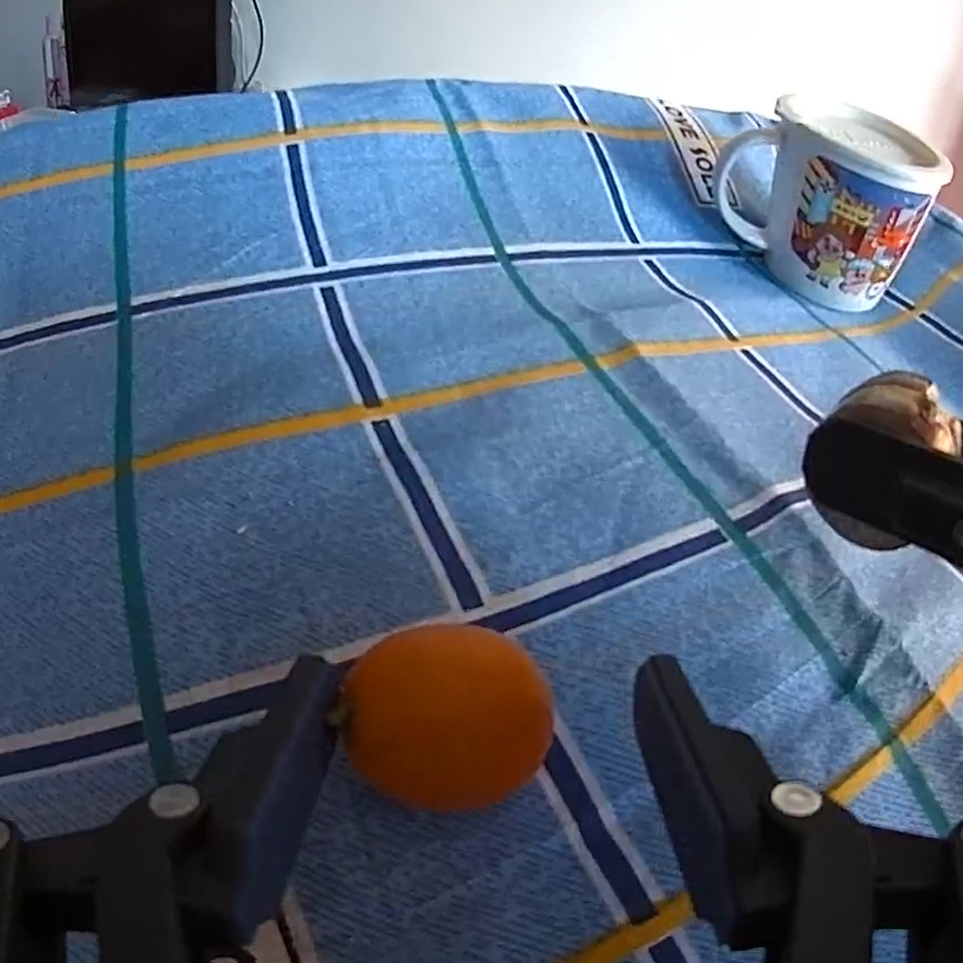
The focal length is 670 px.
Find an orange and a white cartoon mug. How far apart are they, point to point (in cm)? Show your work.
Orange: at (446, 702), depth ≈ 11.0 cm
White cartoon mug: at (852, 191), depth ≈ 25.6 cm
Difference across the image ≈ 25.6 cm
Depth difference = 25.6 − 11.0 = 14.6 cm
Straight-line distance = √(difference across the image² + depth difference²) = √(25.6² + 14.6²) = 29.5 cm
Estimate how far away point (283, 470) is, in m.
0.178
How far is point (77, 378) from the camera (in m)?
0.192
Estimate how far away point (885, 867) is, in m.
0.063
